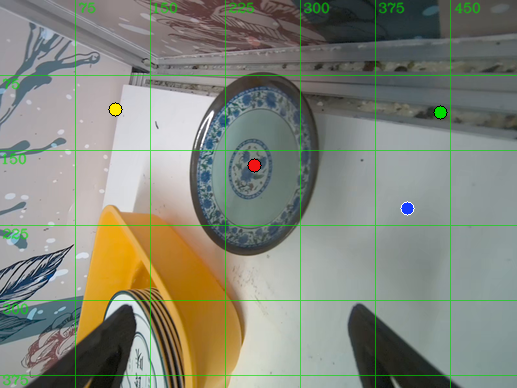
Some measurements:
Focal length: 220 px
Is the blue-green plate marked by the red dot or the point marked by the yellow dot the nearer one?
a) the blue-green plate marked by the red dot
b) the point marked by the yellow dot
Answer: a
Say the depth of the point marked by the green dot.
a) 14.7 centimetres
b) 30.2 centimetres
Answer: a
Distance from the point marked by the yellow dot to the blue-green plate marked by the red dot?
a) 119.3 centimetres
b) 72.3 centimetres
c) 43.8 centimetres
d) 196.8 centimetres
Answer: c
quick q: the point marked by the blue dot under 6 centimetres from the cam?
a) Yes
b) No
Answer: b
